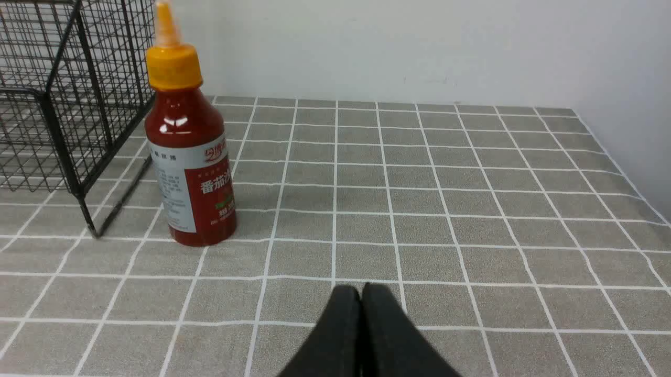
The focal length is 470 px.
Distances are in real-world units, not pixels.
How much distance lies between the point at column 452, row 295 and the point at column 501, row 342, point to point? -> Around 48 mm
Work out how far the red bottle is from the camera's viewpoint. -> Around 331 mm
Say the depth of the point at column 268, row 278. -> Around 353 mm
